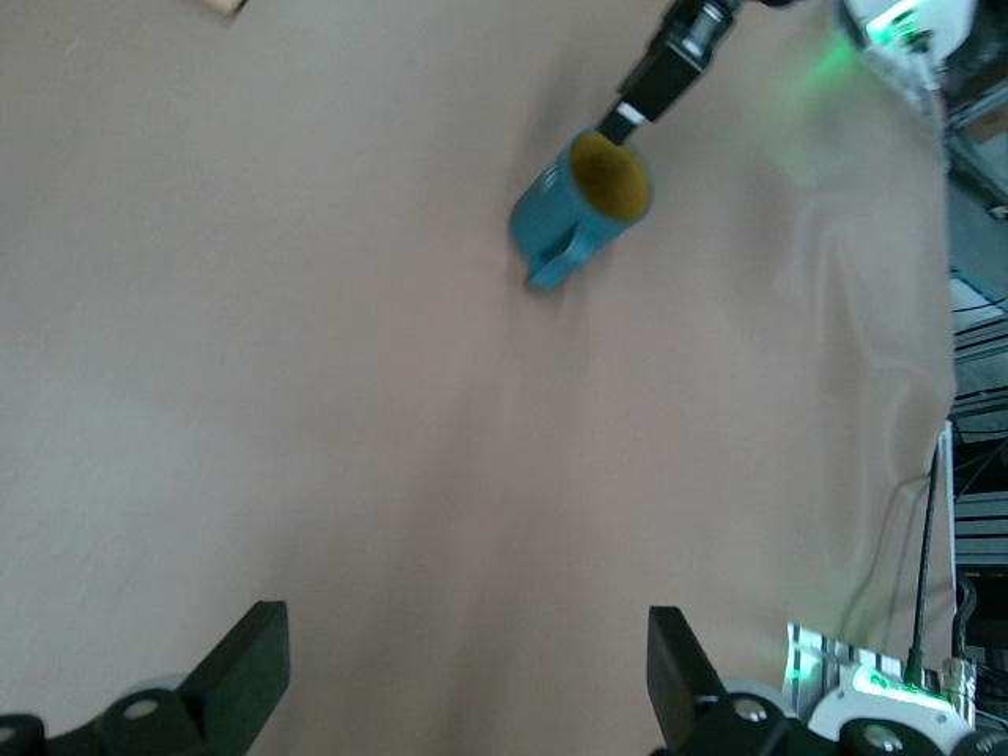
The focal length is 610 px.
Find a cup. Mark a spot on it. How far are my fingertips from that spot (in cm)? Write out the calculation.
Where the fingertips would meet: at (470, 615), depth ≈ 16.4 cm
Cup: at (592, 192), depth ≈ 44.8 cm
Forward = object depth − fingertip depth = 44.8 − 16.4 = 28.4 cm
Right of the fingertips ≈ 7.2 cm
Down from the fingertips ≈ -20.3 cm
Distance = √(forward² + right² + down²) = √(28.4² + 7.2² + (-20.3)²) = 35.6 cm
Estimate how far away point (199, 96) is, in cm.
41.9
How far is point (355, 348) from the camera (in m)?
0.426
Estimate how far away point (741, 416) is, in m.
0.589
